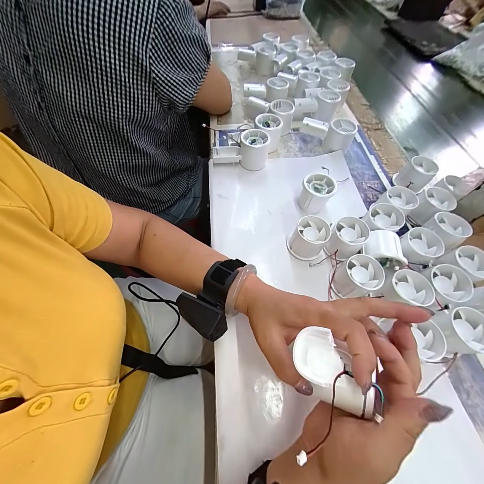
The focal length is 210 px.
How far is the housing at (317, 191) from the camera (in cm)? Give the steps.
Edge pixels: (316, 173), (316, 213)
Physical size ≈ 7.4 cm
Apparent size = 213 − 173 = 40 px
Distance = focal length × physical size / apparent size = 210 × 7.4 / 40 = 38.9 cm
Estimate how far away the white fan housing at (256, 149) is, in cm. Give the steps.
Edge pixels: (254, 128), (254, 171)
Physical size ≈ 8.7 cm
Apparent size = 171 − 128 = 43 px
Distance = focal length × physical size / apparent size = 210 × 8.7 / 43 = 42.5 cm
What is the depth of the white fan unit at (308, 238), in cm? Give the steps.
Edge pixels: (321, 218), (296, 257)
Physical size ≈ 7.5 cm
Apparent size = √((321 − 296)² + (257 − 218)²) = 46 px
Distance = focal length × physical size / apparent size = 210 × 7.5 / 46 = 34.2 cm
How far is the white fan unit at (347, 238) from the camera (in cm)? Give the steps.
Edge pixels: (360, 219), (337, 259)
Physical size ≈ 7.4 cm
Apparent size = √((360 − 337)² + (259 − 219)²) = 46 px
Distance = focal length × physical size / apparent size = 210 × 7.4 / 46 = 33.8 cm
